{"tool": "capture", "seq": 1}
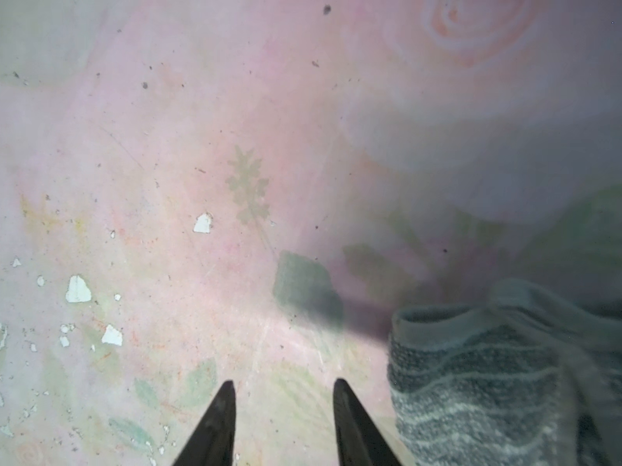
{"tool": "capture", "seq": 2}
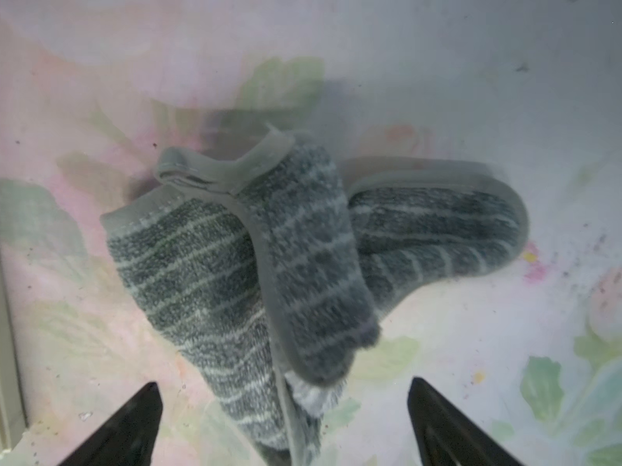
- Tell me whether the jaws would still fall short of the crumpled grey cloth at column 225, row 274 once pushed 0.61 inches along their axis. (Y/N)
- Y
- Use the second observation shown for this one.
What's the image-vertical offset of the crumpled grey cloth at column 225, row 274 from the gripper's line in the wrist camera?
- up: 0.9 inches
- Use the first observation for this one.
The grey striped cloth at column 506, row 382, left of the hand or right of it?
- right
